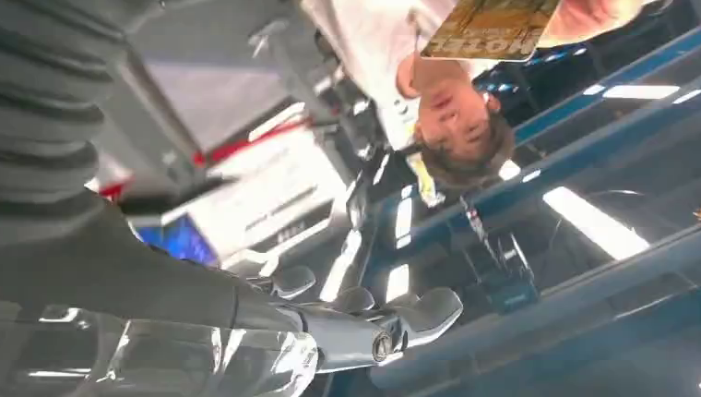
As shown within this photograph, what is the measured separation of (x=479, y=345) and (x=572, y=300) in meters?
0.602

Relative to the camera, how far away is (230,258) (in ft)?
24.824

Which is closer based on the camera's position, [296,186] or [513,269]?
[513,269]

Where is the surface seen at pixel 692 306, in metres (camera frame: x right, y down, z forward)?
(1.709, 0.543, 1.909)

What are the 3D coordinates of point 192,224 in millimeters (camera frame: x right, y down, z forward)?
(-2912, 488, 7460)

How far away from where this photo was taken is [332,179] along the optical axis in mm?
6913

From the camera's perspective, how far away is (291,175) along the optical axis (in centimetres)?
697.9

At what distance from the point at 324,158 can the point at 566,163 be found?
155.40 inches

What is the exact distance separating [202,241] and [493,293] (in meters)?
6.386

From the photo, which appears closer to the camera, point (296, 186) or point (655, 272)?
point (655, 272)

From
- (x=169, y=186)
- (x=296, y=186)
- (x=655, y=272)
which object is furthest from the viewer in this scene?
(x=296, y=186)

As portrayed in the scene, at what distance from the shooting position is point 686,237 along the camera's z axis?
6.689 ft

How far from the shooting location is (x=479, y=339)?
7.787 feet

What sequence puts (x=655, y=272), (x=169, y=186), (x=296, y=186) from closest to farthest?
(x=169, y=186)
(x=655, y=272)
(x=296, y=186)

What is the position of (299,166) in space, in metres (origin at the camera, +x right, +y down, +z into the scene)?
(-0.874, -0.546, 6.925)

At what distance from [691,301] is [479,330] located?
1.071 metres

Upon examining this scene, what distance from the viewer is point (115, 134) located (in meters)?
1.255

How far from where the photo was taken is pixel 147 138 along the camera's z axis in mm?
1316

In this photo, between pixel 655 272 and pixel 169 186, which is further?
pixel 655 272

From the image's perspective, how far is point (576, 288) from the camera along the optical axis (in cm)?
220.2

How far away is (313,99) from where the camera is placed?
347.3cm

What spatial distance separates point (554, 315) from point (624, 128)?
2.417 m

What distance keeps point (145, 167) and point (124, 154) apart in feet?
0.246
